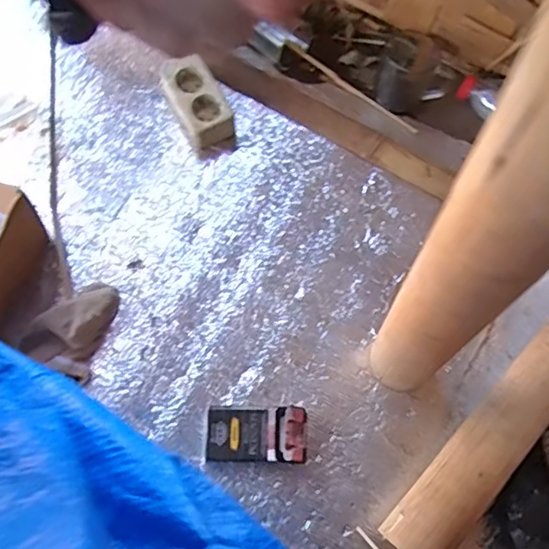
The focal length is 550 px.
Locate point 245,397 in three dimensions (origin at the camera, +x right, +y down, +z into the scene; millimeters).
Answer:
(-31, 131, 587)

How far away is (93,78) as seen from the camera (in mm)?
710

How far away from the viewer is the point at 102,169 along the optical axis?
0.667m

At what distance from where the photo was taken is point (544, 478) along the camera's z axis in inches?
21.26

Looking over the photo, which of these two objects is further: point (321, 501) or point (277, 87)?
point (277, 87)

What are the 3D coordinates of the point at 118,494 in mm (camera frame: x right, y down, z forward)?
(-72, 101, 255)

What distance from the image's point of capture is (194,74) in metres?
0.680

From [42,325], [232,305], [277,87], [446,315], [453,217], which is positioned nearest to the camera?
[453,217]

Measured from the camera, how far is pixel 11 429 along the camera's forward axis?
0.801 feet

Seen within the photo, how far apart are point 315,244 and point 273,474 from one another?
10.35 inches

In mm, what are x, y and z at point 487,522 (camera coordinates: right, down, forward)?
(215, 250, 553)

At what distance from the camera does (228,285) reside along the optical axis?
631mm

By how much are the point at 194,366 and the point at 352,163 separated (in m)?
0.319

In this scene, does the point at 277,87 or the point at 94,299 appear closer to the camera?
the point at 94,299

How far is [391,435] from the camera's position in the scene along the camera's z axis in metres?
0.584

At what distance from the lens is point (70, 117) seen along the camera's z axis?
68.8cm

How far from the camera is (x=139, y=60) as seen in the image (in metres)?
0.720

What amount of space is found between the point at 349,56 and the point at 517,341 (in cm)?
45.5

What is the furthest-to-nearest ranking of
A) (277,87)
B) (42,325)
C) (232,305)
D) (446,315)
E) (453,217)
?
(277,87) > (232,305) > (42,325) > (446,315) > (453,217)

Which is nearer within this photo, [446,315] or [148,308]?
[446,315]

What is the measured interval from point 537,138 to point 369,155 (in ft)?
1.641

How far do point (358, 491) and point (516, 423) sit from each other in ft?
0.558

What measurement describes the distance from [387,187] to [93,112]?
379 millimetres
